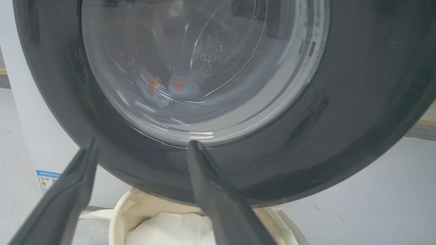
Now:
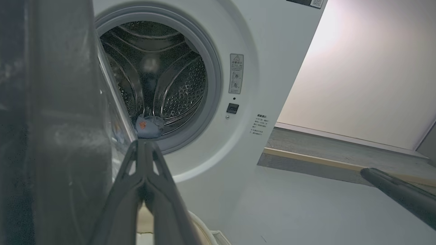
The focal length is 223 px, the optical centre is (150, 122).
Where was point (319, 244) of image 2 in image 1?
[377, 207]
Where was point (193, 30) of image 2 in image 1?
out of view
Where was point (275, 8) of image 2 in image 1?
out of view
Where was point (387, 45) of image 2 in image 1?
out of view
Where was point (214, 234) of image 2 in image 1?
[272, 210]
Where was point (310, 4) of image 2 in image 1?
out of view
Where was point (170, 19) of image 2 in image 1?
out of view
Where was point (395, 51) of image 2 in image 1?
out of view
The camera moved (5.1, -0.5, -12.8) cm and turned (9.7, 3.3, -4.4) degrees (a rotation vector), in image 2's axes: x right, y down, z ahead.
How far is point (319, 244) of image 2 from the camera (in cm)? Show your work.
Match in image 1: (377, 207)
Lens distortion: too large to triangulate
Depth ≈ 80.0 cm
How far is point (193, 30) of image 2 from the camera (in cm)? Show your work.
Match in image 1: out of view, so can't triangulate
Depth ≈ 43.0 cm
